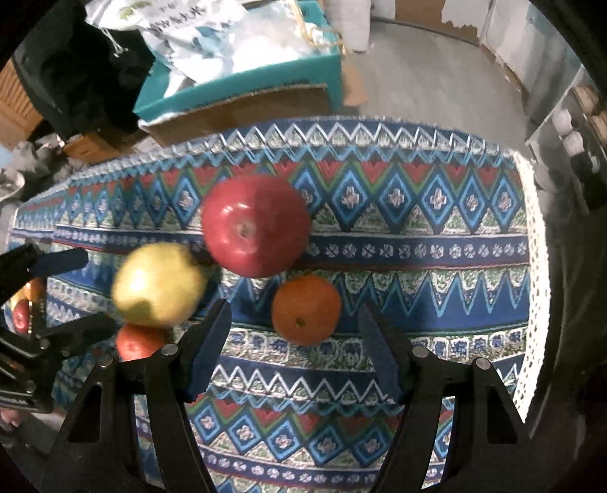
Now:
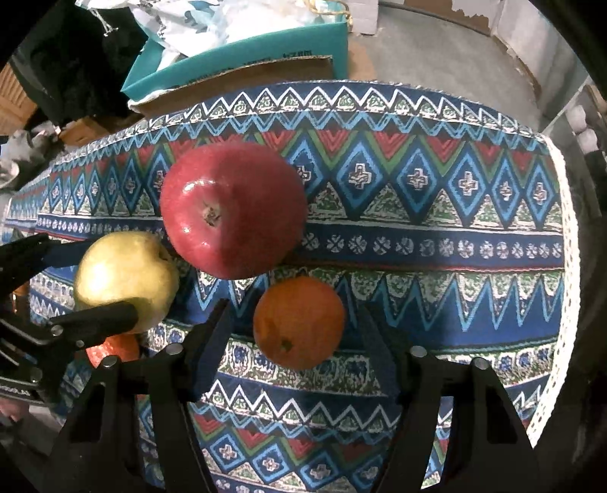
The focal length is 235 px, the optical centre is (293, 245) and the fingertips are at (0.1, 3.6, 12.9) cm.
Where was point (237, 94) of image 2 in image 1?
[250, 128]
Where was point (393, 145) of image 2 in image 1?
[377, 171]
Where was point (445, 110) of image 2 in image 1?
[420, 140]
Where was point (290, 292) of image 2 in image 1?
[298, 289]
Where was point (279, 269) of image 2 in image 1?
[289, 271]
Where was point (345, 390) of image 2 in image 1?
[344, 367]
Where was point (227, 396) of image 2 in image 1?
[246, 380]
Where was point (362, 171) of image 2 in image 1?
[351, 193]
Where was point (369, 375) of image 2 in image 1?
[363, 354]
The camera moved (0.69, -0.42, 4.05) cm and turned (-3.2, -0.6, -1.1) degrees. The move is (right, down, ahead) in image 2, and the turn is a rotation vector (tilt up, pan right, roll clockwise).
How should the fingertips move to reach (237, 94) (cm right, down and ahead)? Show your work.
In image 1: (250, 128)
Lens distortion: too large to triangulate
Depth by eye: about 14.1 cm
Right of the camera: about -4.1 cm
Down from the camera: about -11.0 cm
From the fingertips = (right, down, depth) - fingertips = (-4.1, -11.0, 14.1) - (0.1, 3.6, 12.9) = (-4.2, -14.6, 1.2) cm
Would closing now pinch that exact spot? no
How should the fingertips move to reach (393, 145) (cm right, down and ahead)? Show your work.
In image 1: (377, 171)
Lens distortion: too large to triangulate
Depth by eye: about 12.6 cm
Right of the camera: about 6.2 cm
Down from the camera: about -6.2 cm
From the fingertips = (right, down, depth) - fingertips = (6.2, -6.2, 12.6) - (0.1, 3.6, 12.9) = (6.1, -9.8, -0.3) cm
Would closing now pinch that exact spot? no
